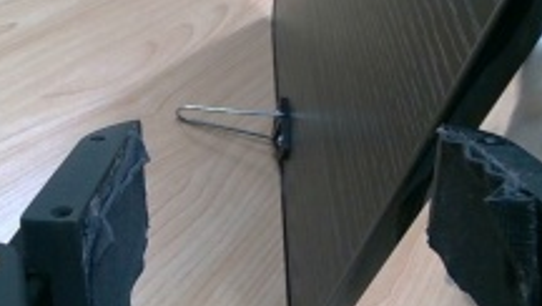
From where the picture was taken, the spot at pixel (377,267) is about 220 millimetres away.
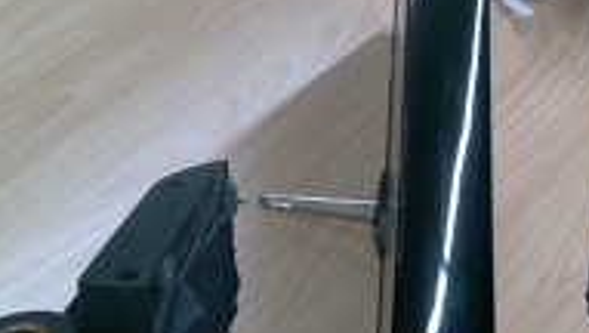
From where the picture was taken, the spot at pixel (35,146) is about 379 millimetres away.
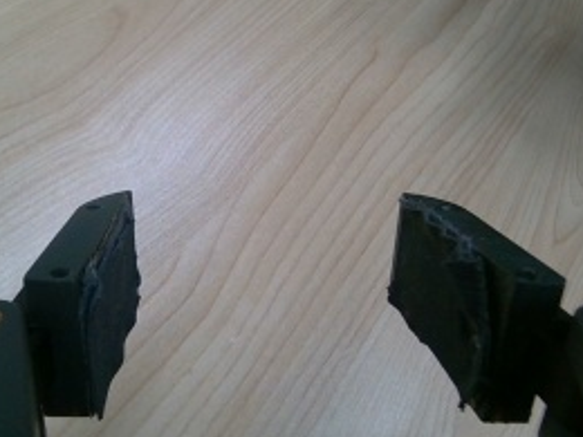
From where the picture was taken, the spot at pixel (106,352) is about 78 millimetres away.
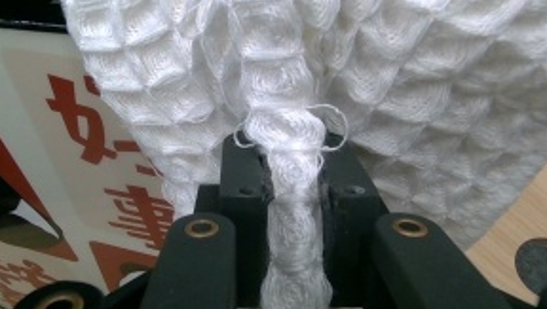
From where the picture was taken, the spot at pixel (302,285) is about 80 millimetres away.
